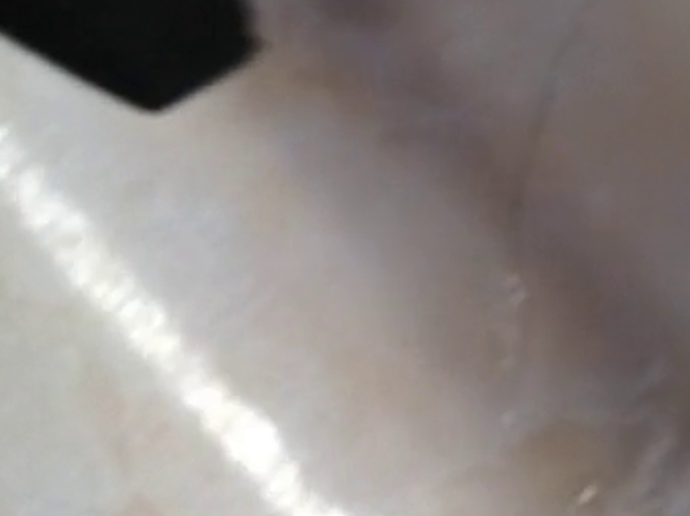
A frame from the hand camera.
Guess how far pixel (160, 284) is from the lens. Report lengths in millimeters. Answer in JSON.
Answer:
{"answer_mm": 154}
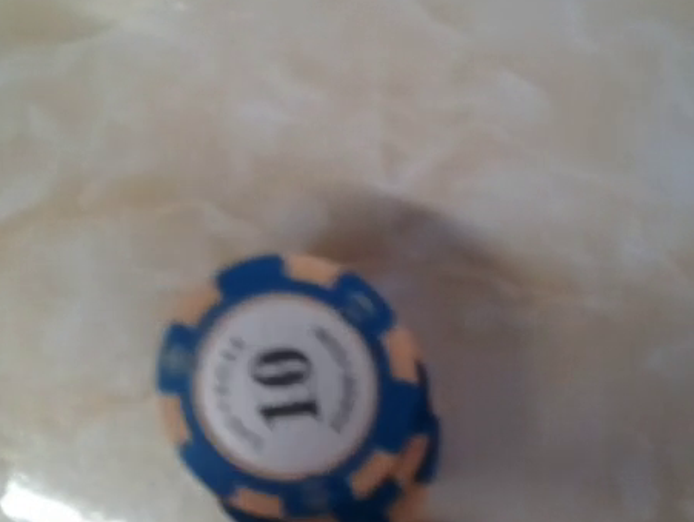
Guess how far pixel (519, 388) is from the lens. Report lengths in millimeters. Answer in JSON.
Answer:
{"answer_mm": 140}
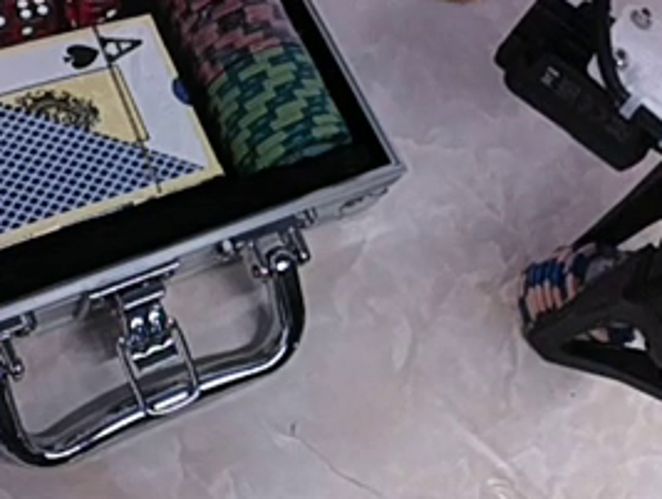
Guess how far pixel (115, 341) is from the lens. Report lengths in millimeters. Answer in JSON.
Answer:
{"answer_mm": 264}
